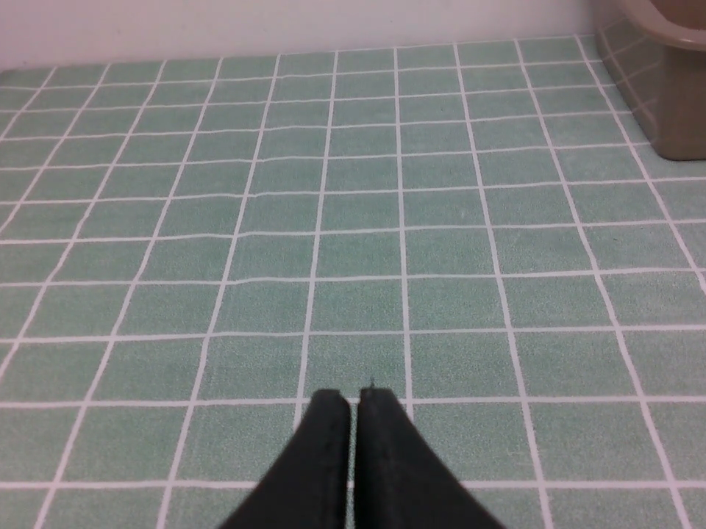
Seen from the camera, the spot at (x=184, y=222) lies at a depth of 0.388 m.
In the depth comparison of the spot at (x=292, y=217) and the spot at (x=40, y=56), the closer one is the spot at (x=292, y=217).
Relative to the camera, the spot at (x=587, y=190) sits at a depth of 0.392 m.
The spot at (x=59, y=311) is at a depth of 0.337 m.
Seen from the camera, the spot at (x=601, y=351) lies at a depth of 0.302 m.
The range from the camera to the spot at (x=683, y=250) is 0.350 m.
Going straight from the spot at (x=40, y=56) to the spot at (x=601, y=351) covers 0.505 m.
